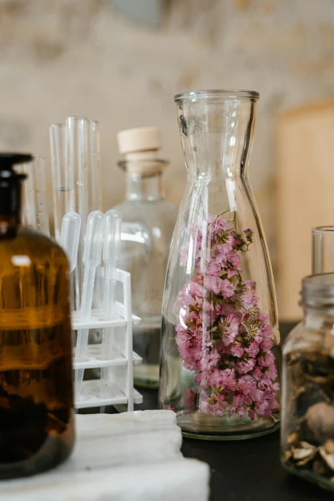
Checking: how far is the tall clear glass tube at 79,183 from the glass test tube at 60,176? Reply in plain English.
The distance separating the tall clear glass tube at 79,183 and the glass test tube at 60,176 is roughly 1.6 centimetres.

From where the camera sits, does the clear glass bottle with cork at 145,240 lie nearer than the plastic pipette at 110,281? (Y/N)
N.

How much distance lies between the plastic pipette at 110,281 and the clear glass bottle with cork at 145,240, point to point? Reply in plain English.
Between the plastic pipette at 110,281 and the clear glass bottle with cork at 145,240, the distance is 9.4 centimetres.

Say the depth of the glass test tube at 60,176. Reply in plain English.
The picture puts the glass test tube at 60,176 at a depth of 58.2 centimetres.

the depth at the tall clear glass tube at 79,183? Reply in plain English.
The picture puts the tall clear glass tube at 79,183 at a depth of 57.7 centimetres.

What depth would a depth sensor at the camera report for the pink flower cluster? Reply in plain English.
From where the picture was taken, the pink flower cluster is about 49.5 centimetres away.

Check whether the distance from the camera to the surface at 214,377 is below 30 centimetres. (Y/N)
N.

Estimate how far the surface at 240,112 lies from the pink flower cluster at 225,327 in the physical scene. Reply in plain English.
The distance of the pink flower cluster at 225,327 from the surface at 240,112 is about 13.0 centimetres.

